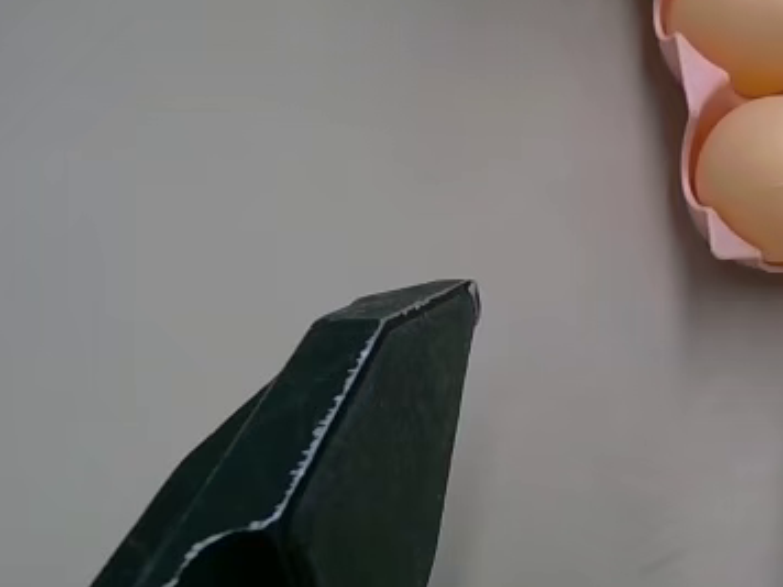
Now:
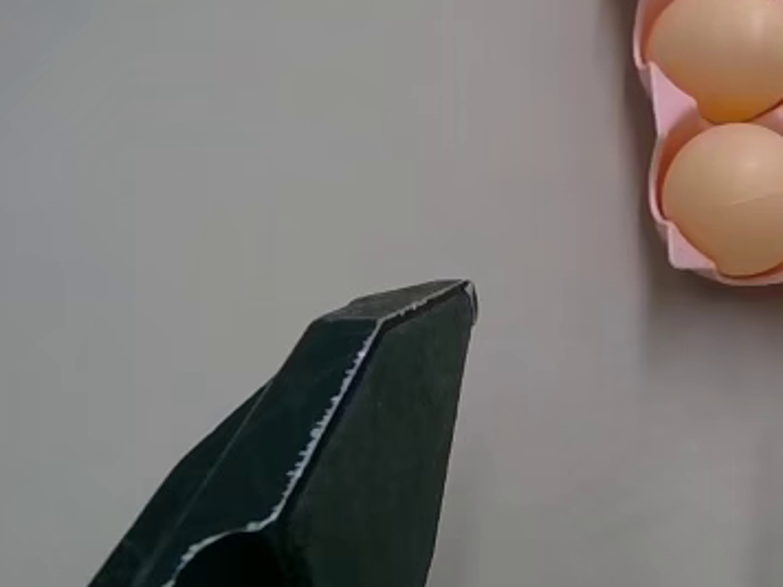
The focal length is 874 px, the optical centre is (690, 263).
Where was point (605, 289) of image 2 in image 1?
[639, 282]
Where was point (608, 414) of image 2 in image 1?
[652, 421]
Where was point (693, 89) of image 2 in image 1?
[724, 60]
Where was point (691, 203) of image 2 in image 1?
[731, 186]
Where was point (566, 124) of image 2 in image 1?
[584, 104]
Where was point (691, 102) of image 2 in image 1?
[723, 75]
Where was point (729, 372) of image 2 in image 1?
[776, 366]
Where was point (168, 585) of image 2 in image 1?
on the gripper
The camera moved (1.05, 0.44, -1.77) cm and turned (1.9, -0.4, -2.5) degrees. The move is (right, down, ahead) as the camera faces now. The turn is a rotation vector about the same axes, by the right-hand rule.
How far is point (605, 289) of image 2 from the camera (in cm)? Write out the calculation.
Match in image 1: (639, 282)
Lens distortion: small
Without the rotation = (639, 282) rotated by (-1.9, 0.4, 2.5) degrees = (644, 309)
Shift in x = 644 - 605 = 39 px
Pixels from centre = 644 - 690 = -46 px
Depth = (focal length · move right - pixels from centre · move ahead) / shift = (874 · 1.05 - (-46) · (-1.77)) / 39 = (917.7 - 81.42) / 39 = 836.28 / 39 = 21.4 cm
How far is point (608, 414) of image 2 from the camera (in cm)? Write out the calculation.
Match in image 1: (652, 421)
Lens distortion: small
Without the rotation = (652, 421) rotated by (-1.9, 0.4, 2.5) degrees = (650, 449)
Shift in x = 650 - 608 = 42 px
Pixels from centre = 650 - 690 = -40 px
Depth = (focal length · move right - pixels from centre · move ahead) / shift = (874 · 1.05 - (-40) · (-1.77)) / 42 = (917.7 - 70.8) / 42 = 846.9 / 42 = 20.2 cm
